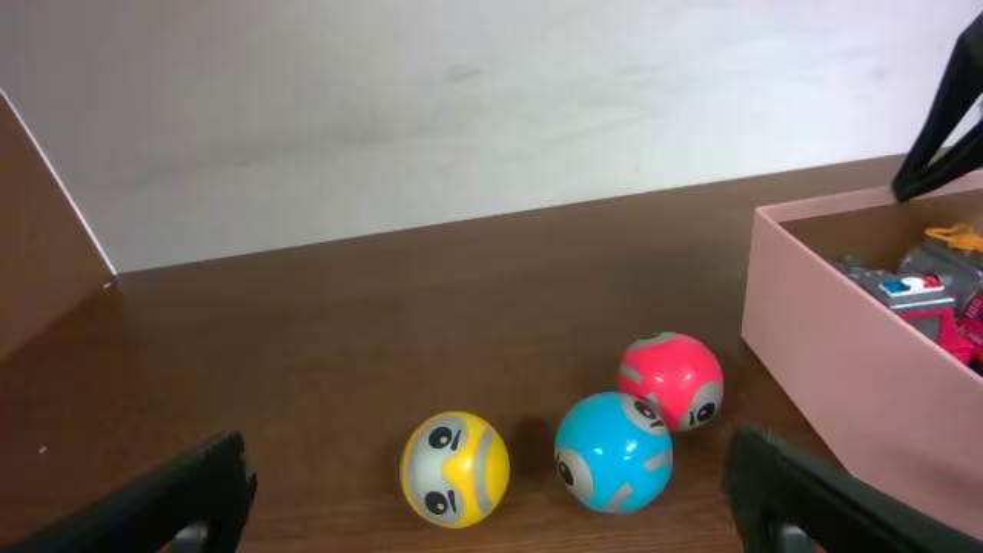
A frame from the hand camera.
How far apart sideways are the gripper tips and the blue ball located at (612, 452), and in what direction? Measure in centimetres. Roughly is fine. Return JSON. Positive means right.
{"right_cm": 6}
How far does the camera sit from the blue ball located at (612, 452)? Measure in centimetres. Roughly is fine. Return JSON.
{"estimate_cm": 23}
